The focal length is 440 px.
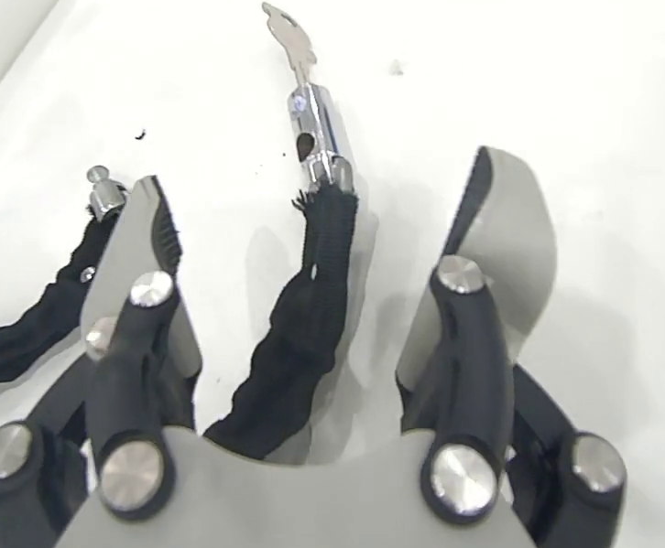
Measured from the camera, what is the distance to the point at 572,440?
0.265 feet

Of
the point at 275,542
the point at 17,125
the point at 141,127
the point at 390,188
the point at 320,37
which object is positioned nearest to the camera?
the point at 275,542

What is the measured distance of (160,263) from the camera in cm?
9.9

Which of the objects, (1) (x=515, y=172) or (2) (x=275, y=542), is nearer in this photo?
(2) (x=275, y=542)

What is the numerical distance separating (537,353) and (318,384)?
2.73 inches

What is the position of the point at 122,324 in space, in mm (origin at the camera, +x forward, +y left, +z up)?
(84, 40, -9)

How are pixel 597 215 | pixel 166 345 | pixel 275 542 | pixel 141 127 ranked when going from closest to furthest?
pixel 275 542, pixel 166 345, pixel 597 215, pixel 141 127

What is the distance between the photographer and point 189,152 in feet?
0.668

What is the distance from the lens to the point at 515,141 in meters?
0.152

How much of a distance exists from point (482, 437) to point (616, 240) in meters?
0.098

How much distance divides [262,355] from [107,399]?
7.4 cm

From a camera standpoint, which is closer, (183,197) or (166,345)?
(166,345)

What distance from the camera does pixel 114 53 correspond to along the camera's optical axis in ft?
0.803

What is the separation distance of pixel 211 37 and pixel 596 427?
23.5 centimetres

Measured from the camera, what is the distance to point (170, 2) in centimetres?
23.8

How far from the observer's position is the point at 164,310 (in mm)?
87

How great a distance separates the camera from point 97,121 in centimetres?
23.3

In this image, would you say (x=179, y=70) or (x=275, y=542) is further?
(x=179, y=70)

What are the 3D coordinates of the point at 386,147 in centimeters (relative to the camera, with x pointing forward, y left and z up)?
(16.9, -1.9, 4.9)

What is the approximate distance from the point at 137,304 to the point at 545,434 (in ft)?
0.254

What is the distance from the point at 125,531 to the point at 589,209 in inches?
5.60

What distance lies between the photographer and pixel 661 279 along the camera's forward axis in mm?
130

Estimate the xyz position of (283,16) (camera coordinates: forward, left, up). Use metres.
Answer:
(0.199, 0.027, 0.128)
